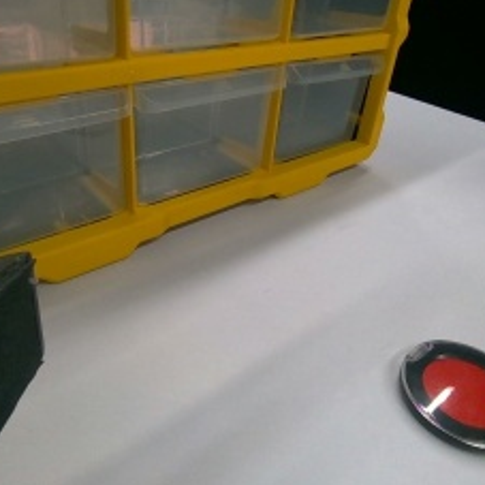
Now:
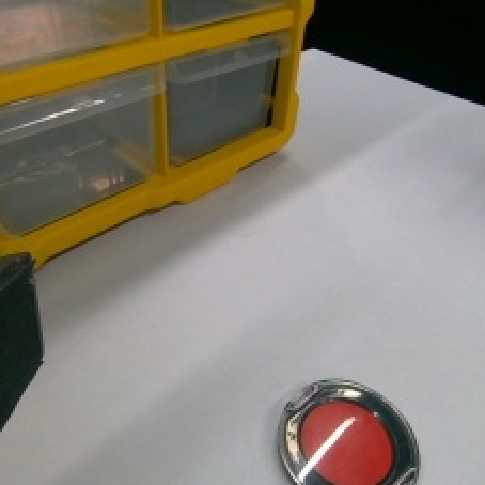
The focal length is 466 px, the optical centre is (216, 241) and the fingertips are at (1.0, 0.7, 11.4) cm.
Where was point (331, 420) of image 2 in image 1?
[449, 373]
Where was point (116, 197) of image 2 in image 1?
[227, 182]
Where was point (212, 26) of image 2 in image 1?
[326, 39]
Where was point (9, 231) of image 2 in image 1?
[140, 199]
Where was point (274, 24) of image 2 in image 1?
[373, 44]
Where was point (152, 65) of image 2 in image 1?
[276, 65]
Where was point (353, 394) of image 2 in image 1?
[466, 354]
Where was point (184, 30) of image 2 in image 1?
[305, 39]
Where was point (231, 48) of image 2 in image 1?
[337, 60]
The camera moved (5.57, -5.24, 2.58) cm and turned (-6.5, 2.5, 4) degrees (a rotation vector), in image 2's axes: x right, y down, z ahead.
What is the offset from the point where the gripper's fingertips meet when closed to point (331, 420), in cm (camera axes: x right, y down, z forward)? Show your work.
In image 1: (449, 373)
Lens distortion: small
With the camera's turn undone = (449, 373) rotated by (6.5, -2.5, -4) degrees = (426, 300)
Parallax in y = 300 - 420 = -120 px
Pixels from centre = 300 - 241 = 59 px
Depth = (focal length * move down - pixels from centre * move ahead) / parallax = (466 * (-5.24) - 59 * 2.58) / (-120) = (-2441.84 - 152.22) / (-120) = -2594.06 / (-120) = 21.6 cm
Right of the camera = (x - centre x) * depth / focal length = (331 - 216) * 21.6 / 466 = 5.3 cm
Down from the camera = (y - centre y) * depth / focal length = (420 - 241) * 21.6 / 466 = 8.3 cm
Offset = (right, down, depth) - fingertips = (5.3, 8.3, 21.6) - (1.0, 0.7, 11.4) = (4.3, 7.6, 10.2) cm
If I closed now, would that point be between the fingertips? no
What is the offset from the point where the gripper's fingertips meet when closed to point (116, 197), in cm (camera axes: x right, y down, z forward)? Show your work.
In image 1: (227, 182)
Lens distortion: small
With the camera's turn undone = (227, 182) rotated by (6.5, -2.5, -4) degrees = (201, 127)
Parallax in x = 201 - 116 = 85 px
Pixels from centre = 201 - 216 = -15 px
Depth = (focal length * move right - pixels from centre * move ahead) / parallax = (466 * 5.57 - (-15) * 2.58) / 85 = (2595.62 - (-38.7)) / 85 = 2634.32 / 85 = 31.0 cm
Right of the camera = (x - centre x) * depth / focal length = (116 - 216) * 31.0 / 466 = -6.7 cm
Down from the camera = (y - centre y) * depth / focal length = (197 - 241) * 31.0 / 466 = -2.9 cm
Offset = (right, down, depth) - fingertips = (-6.7, -2.9, 31.0) - (1.0, 0.7, 11.4) = (-7.7, -3.6, 19.6) cm
If I closed now, would that point be between the fingertips? no
